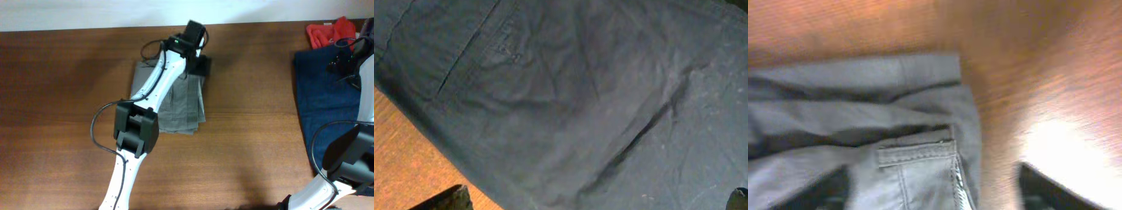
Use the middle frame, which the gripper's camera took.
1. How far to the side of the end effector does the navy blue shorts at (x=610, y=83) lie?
Right 0.009 metres.
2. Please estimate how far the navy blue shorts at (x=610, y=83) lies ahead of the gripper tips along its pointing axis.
~0.166 metres.
